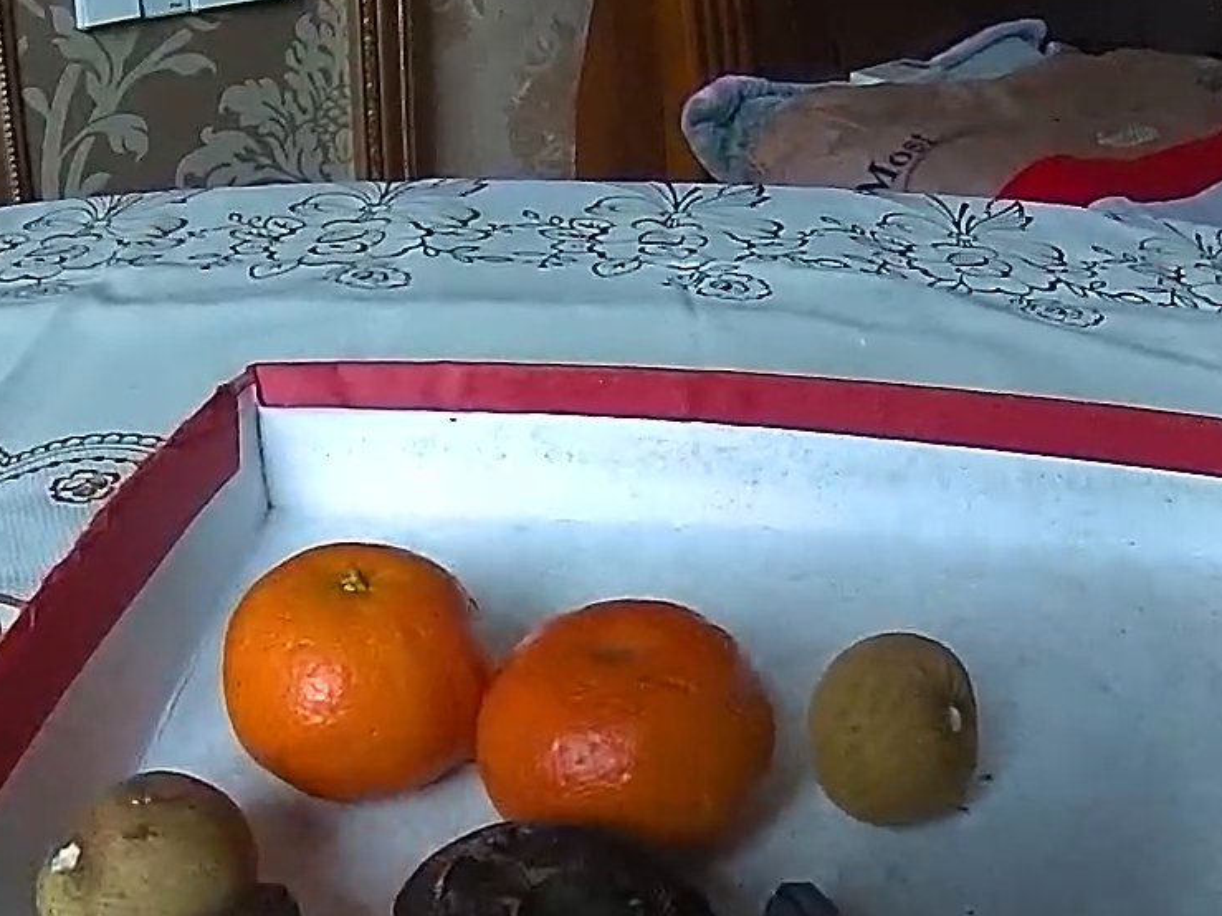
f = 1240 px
(1) Would cropping away the right half of the photo leave the longan in it?
Solution: no
(2) If the image were mistakenly rotated 180 degrees, which side of centre would the longan land on, right or left?
Solution: left
